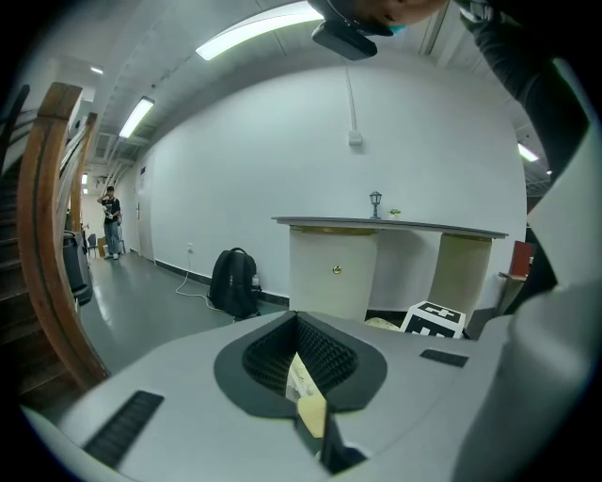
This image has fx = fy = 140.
Q1. The black backpack is how far from the camera? (Unit: metres)
It may not be in the frame, in which case answer 'n/a'.
A1. 0.985

Q2. Where in the image can you see a white cabinet? It may not be in the frame, in which case answer 'n/a'.
A2. (331,273)

Q3. If I'm looking through this camera, how far away is the spot at (306,113)? (Unit: metres)
A3. 0.890

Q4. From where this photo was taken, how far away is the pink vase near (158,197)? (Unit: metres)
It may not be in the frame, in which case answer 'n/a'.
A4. n/a

